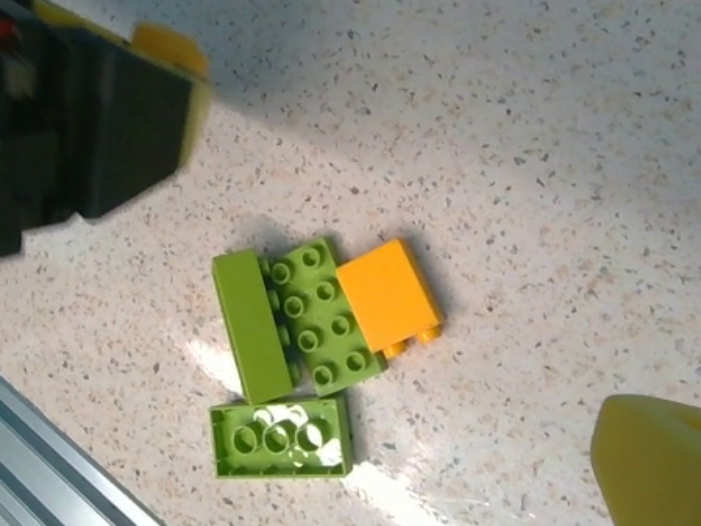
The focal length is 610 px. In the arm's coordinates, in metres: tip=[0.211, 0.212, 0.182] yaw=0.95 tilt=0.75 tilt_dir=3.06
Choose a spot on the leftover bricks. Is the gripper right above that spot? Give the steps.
Leftover bricks: pixel (302, 350)
Going straight down, the gripper lands at: (472, 347)
Gap right in the picture ≈ -0.070 m
Gap up in the picture ≈ -0.002 m
Picture right, in the arm's axes = (cos(yaw), sin(yaw)) = (cos(0.95), sin(0.95)) = (0.582, 0.813)
Picture up, in the arm's axes = (-sin(yaw), cos(yaw)) = (-0.813, 0.582)
Move = gap right * picture right + gap up * picture up = -0.070 * (0.582, 0.813) + (-0.002) * (-0.813, 0.582) = (-0.039, -0.058) m
New position = tip + move = (0.211, 0.212) + (-0.039, -0.058) = (0.172, 0.154) m
Length of the move = sqrt((-0.039)^2 + (-0.058)^2) = 0.070 m
Lined up (within 0.02 m)? 0.070 >= 0.02, so no
